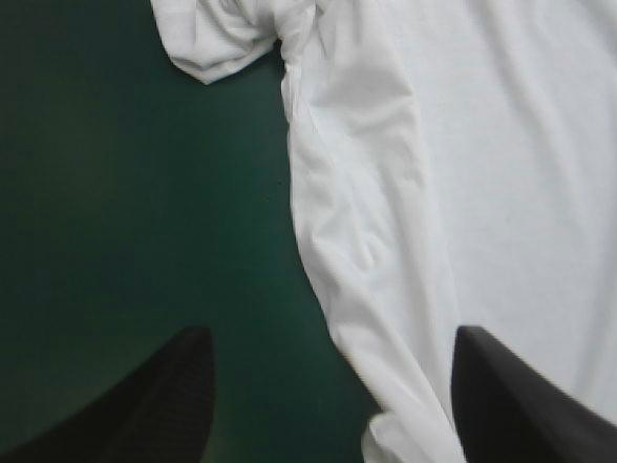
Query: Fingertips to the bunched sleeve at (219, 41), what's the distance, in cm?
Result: Distance from the claw tips to the bunched sleeve at (219, 41) is estimated at 32.9 cm.
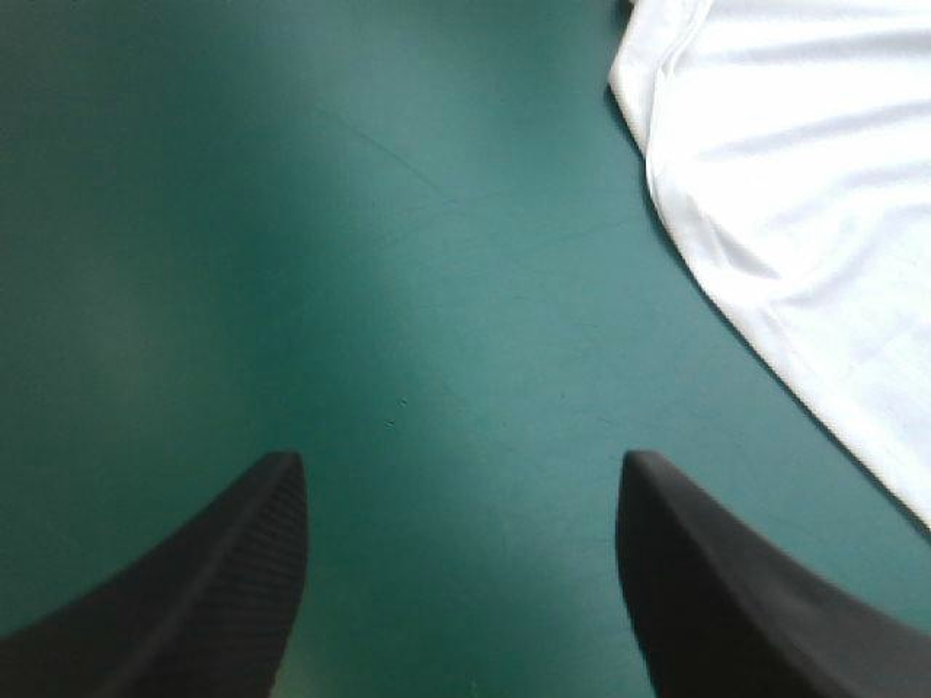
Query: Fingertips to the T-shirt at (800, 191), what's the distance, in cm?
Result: Distance from the claw tips to the T-shirt at (800, 191) is estimated at 37.5 cm.
